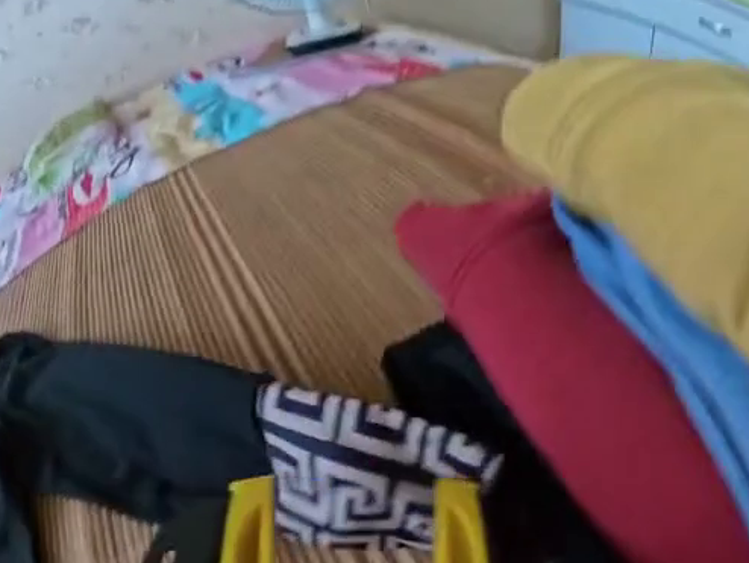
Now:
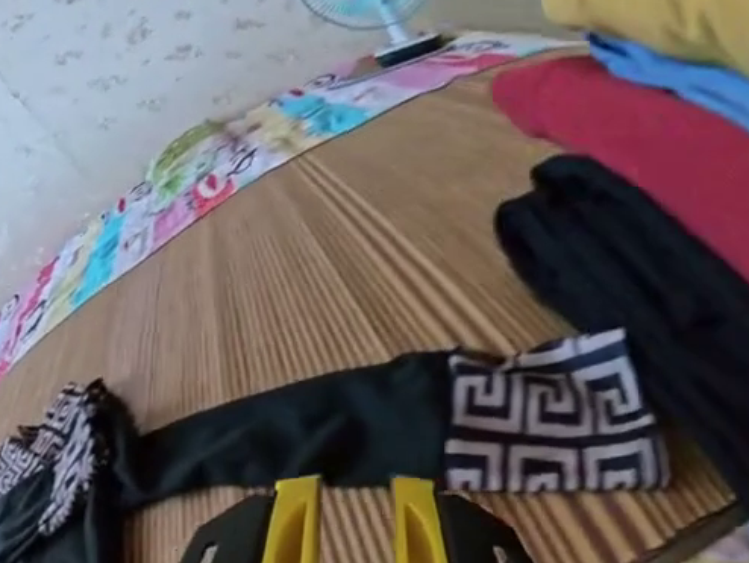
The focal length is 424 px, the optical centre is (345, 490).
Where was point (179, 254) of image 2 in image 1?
[43, 281]
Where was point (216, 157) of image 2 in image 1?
[96, 151]
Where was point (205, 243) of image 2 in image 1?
[69, 276]
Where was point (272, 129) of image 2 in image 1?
[160, 121]
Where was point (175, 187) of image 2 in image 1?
[49, 183]
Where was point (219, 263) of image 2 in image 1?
[78, 315]
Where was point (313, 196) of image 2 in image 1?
[185, 235]
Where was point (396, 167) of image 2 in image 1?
[282, 208]
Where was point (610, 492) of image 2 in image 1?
out of view
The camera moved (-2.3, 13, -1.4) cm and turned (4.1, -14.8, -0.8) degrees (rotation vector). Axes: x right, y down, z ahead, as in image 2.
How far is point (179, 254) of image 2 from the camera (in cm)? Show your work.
Match in image 1: (43, 281)
Lens distortion: too large to triangulate
Depth by eye ≈ 61.1 cm
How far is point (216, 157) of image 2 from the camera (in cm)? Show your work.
Match in image 1: (96, 151)
Lens distortion: too large to triangulate
Depth by eye ≈ 82.6 cm
